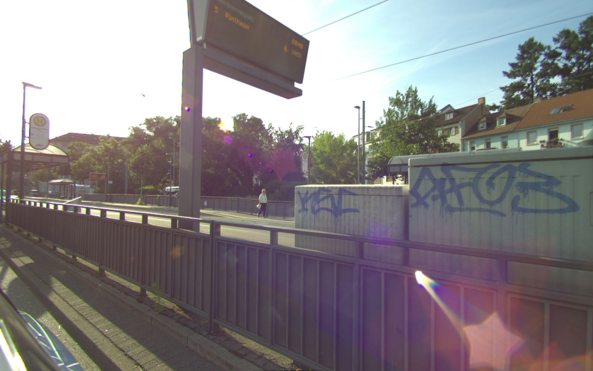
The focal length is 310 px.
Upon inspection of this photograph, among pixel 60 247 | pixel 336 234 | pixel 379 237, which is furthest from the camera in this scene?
pixel 336 234

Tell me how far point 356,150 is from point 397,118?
663 inches

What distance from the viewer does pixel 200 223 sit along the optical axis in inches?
615

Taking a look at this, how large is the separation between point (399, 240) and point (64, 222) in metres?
9.22

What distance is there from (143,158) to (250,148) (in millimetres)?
12785

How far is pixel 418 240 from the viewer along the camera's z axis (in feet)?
33.2

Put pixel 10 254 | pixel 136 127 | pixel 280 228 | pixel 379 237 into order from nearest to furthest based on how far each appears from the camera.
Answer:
pixel 10 254 → pixel 379 237 → pixel 280 228 → pixel 136 127

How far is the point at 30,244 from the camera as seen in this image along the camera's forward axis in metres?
7.17

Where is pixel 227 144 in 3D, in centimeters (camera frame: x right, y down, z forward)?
(-784, -463, 3724)

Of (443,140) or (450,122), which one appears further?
(450,122)

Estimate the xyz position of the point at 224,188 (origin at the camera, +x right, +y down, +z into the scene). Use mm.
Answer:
(-8843, 540, 40227)

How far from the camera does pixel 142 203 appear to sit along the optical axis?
30394 millimetres

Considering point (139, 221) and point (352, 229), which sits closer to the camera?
point (352, 229)

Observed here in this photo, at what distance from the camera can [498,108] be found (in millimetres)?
55206

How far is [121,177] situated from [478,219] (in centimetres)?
6154

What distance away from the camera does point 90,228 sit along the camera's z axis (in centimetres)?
493

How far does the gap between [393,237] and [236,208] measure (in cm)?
1263

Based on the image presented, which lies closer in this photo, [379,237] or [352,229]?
[379,237]

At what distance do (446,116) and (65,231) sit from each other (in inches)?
2205

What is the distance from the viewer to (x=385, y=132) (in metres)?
44.6

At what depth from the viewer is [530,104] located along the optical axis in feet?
141

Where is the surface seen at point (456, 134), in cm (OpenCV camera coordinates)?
(2566, -764, 4818)

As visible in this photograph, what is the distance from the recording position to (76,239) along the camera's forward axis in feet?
18.3
